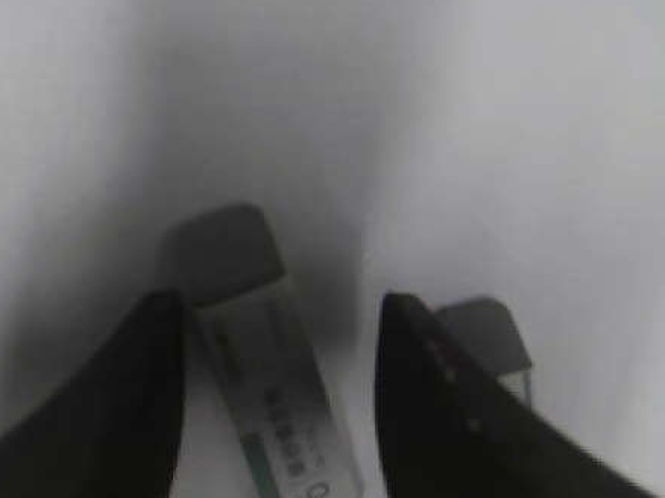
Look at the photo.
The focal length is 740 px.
please estimate depth for the eraser at (x=272, y=395)
A: 25 centimetres
B: 52 centimetres
C: 12 centimetres
Answer: C
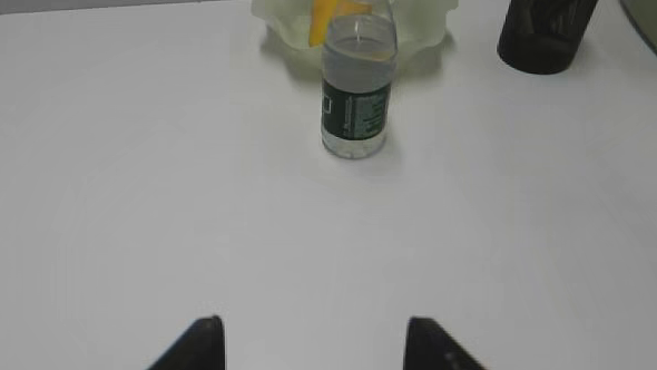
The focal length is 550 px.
please estimate depth for the bottle at (x=359, y=74)
A: 43 centimetres
B: 89 centimetres
C: 186 centimetres
D: 388 centimetres
Answer: A
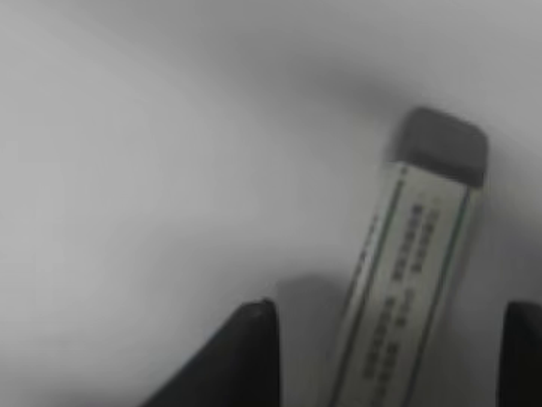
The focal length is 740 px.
please estimate depth for the eraser at (x=401, y=302)
A: 7 centimetres
B: 12 centimetres
Answer: B
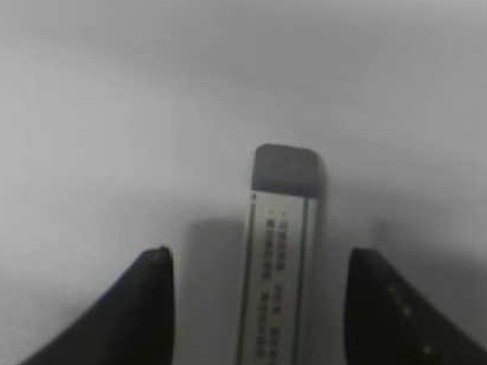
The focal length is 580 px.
please estimate depth for the eraser at (x=276, y=285)
A: 2 centimetres
B: 7 centimetres
C: 13 centimetres
D: 4 centimetres
Answer: C
